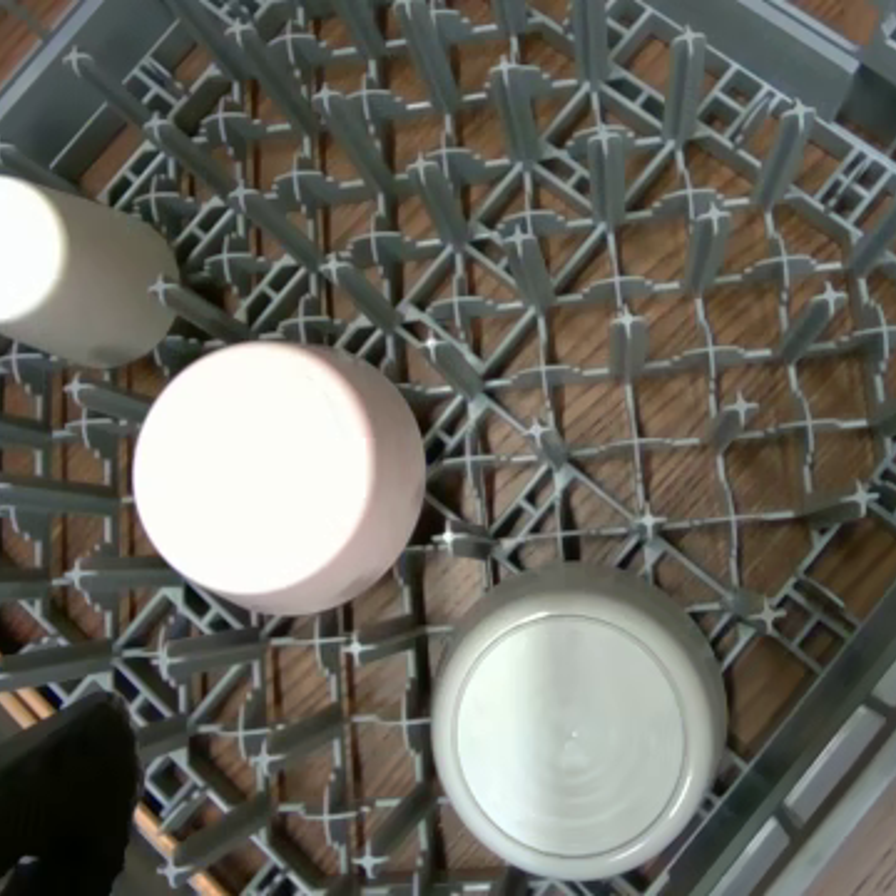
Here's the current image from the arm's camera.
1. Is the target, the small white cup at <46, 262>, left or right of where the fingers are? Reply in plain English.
I'd say left.
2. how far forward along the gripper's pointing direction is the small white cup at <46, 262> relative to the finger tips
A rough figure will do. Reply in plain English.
That'd be 23 cm.
